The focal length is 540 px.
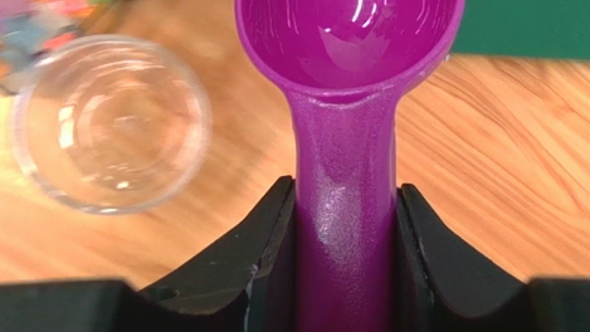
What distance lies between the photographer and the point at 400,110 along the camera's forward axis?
38.6 centimetres

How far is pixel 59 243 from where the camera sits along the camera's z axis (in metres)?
0.35

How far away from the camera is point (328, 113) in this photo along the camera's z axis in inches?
4.68

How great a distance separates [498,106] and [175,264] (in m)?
0.26

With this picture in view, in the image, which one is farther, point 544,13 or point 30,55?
point 544,13

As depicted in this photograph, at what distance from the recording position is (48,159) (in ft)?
1.13

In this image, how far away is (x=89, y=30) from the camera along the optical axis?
34.1 centimetres

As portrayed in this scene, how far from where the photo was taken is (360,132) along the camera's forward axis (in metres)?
0.12

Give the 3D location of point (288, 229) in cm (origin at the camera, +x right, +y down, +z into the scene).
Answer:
(-0.1, 1.2, 10.6)

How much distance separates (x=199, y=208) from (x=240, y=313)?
0.30 metres

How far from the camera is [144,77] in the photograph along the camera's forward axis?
0.35 m

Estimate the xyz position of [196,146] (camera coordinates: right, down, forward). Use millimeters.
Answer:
(-62, -13, 360)

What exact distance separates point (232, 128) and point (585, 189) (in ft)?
0.95

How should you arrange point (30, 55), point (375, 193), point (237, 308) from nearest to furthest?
point (237, 308), point (375, 193), point (30, 55)

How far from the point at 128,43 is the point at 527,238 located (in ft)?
1.06

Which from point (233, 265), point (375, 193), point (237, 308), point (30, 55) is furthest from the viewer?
point (30, 55)

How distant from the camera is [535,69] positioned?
0.41 meters

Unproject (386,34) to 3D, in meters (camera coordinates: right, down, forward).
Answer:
(0.024, -0.035, 0.139)

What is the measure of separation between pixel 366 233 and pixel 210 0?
0.28 metres

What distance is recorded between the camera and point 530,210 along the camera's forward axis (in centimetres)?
41.4

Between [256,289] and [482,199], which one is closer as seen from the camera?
[256,289]

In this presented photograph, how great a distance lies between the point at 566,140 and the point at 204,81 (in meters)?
0.29

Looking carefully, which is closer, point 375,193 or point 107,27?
point 375,193
